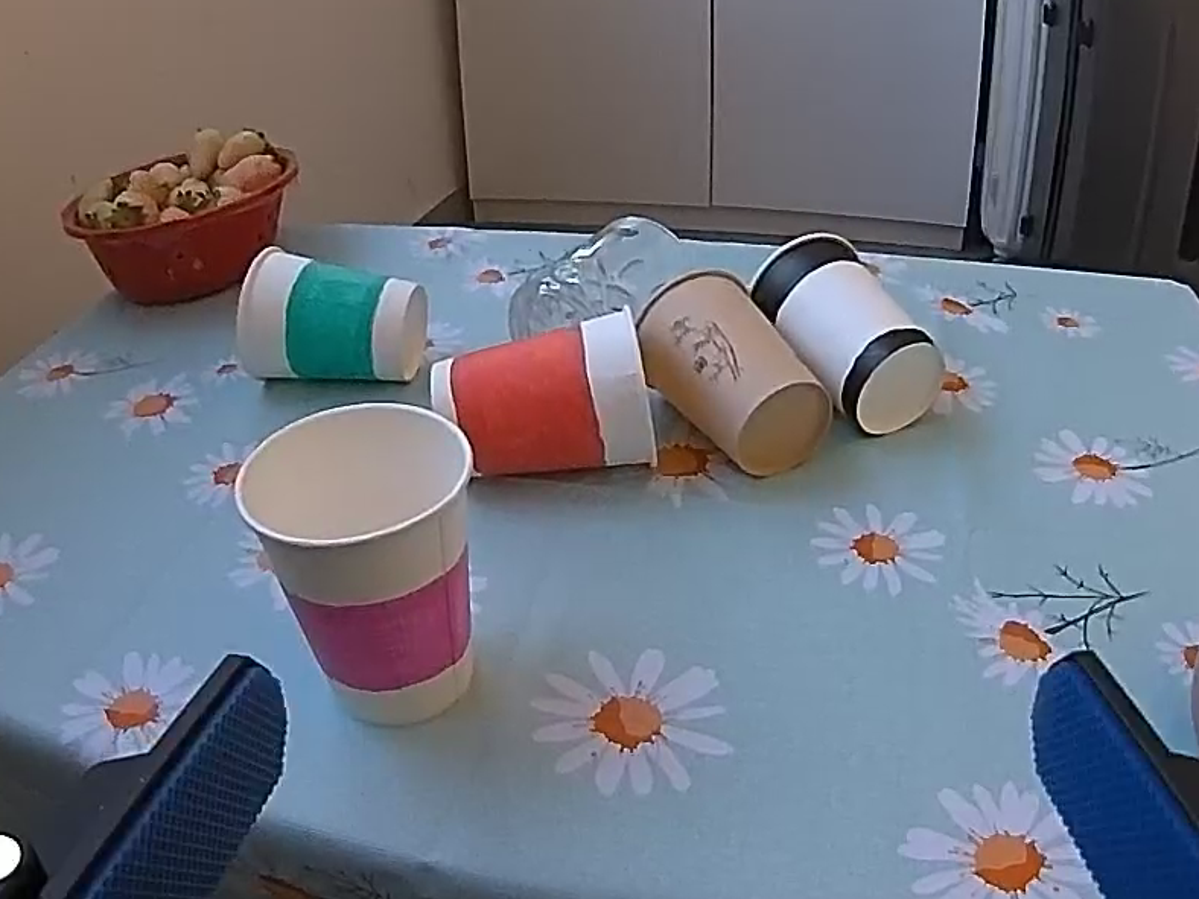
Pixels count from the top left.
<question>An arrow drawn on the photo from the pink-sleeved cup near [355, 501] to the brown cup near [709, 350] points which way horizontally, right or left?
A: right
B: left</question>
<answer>A: right</answer>
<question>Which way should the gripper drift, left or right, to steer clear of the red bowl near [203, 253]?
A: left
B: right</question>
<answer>B: right</answer>
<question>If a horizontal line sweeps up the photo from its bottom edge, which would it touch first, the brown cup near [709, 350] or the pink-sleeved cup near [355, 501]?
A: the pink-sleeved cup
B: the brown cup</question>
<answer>A: the pink-sleeved cup</answer>
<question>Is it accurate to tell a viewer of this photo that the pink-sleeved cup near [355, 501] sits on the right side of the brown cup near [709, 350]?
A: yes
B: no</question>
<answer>B: no</answer>
